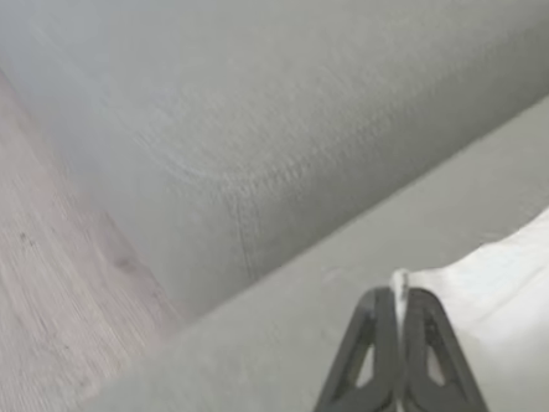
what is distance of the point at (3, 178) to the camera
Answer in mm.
1189
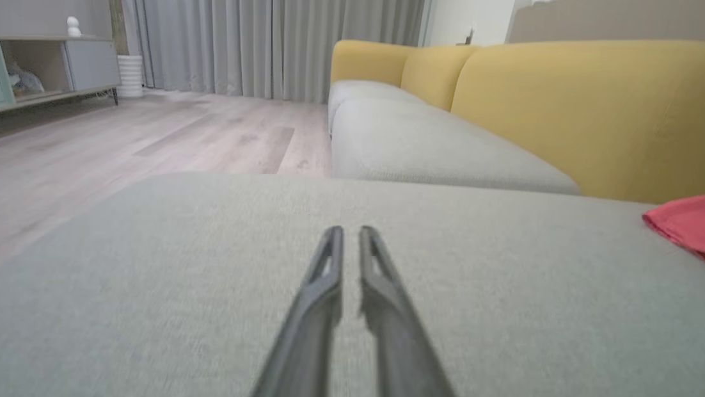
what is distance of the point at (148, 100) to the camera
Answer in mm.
2829
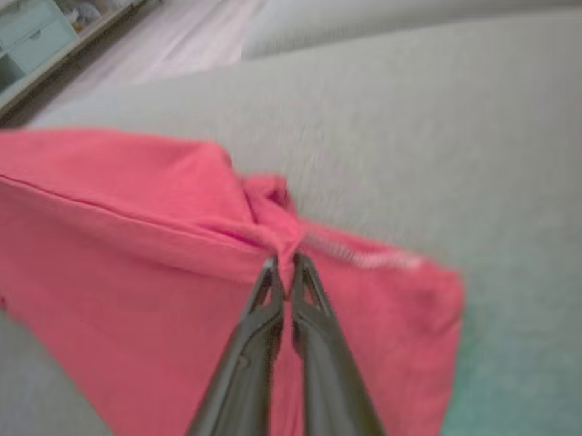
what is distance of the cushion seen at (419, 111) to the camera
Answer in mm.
222
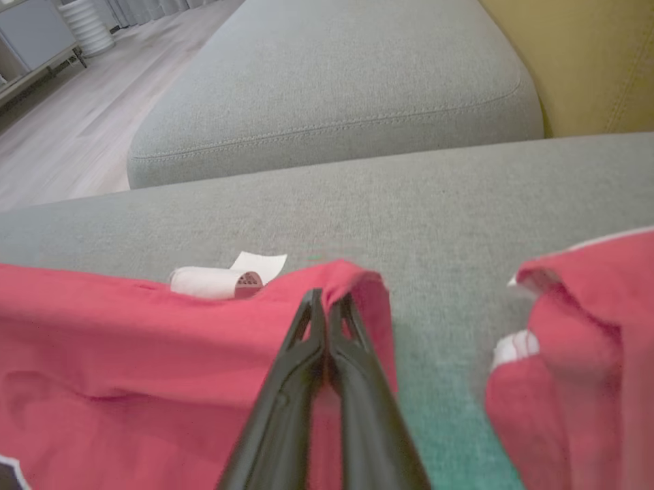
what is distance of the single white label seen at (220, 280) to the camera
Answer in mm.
152
